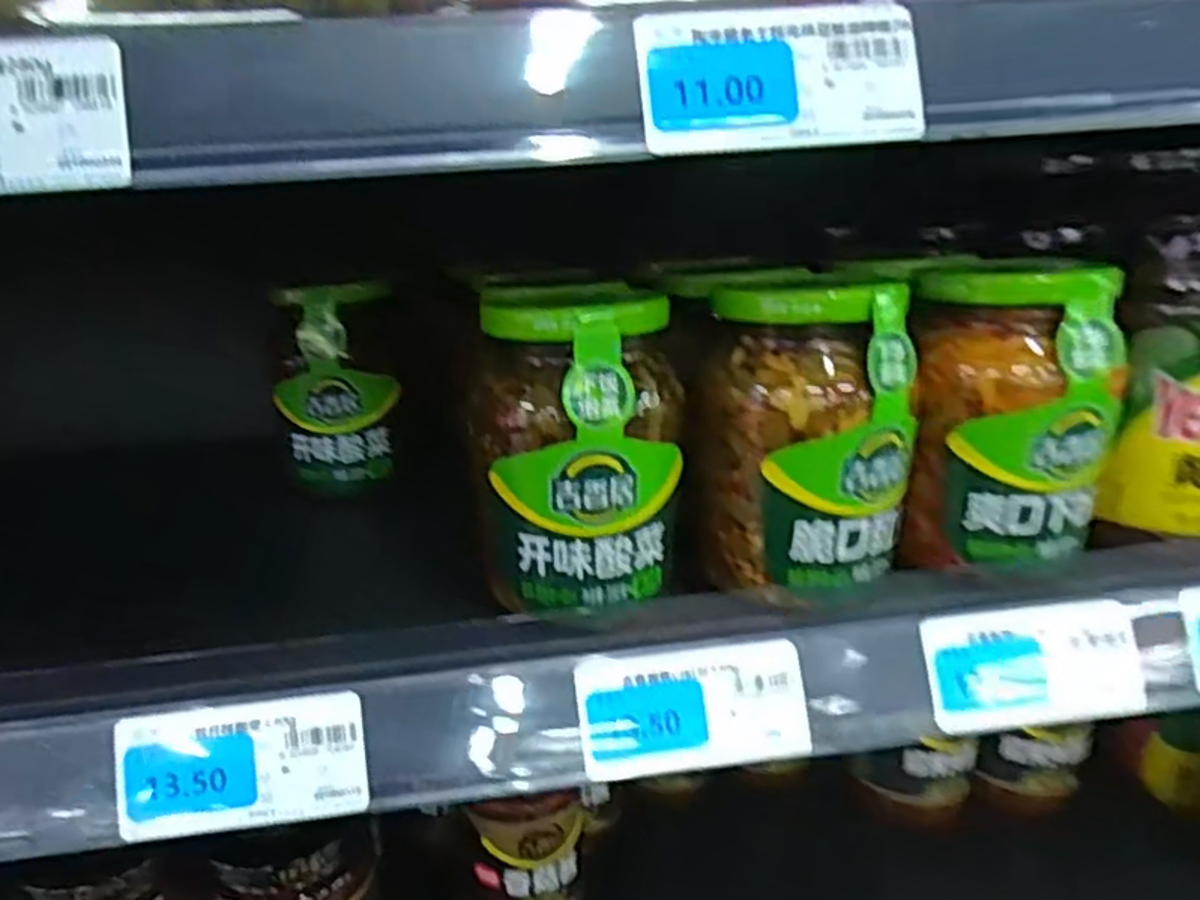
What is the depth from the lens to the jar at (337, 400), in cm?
47.2
